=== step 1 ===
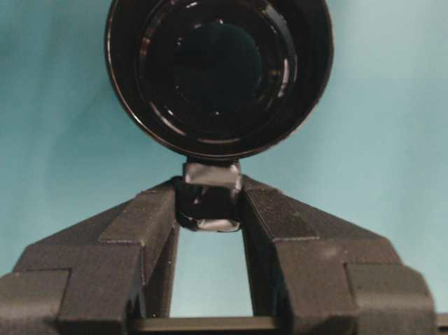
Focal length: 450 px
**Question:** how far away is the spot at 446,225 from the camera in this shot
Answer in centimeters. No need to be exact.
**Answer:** Around 22 cm

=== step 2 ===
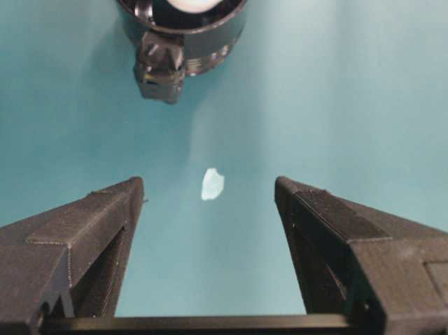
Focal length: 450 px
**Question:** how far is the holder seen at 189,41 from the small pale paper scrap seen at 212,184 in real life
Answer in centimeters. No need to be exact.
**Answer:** Around 8 cm

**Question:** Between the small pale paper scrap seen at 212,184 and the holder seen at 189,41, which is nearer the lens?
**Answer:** The holder

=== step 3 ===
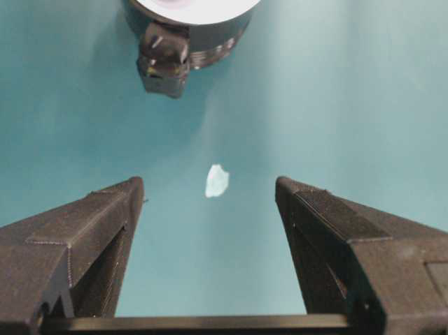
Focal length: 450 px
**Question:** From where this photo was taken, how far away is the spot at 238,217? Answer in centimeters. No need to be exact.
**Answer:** Around 25 cm

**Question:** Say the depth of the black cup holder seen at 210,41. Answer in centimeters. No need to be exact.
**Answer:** Around 22 cm

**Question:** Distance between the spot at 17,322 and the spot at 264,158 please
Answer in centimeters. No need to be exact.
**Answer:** Around 19 cm

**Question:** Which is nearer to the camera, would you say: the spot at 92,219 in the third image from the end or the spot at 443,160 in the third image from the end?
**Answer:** The spot at 92,219 in the third image from the end

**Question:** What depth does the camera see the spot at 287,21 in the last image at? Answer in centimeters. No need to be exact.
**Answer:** Around 27 cm

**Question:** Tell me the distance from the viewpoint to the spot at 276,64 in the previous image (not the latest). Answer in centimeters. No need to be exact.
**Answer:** Around 27 cm

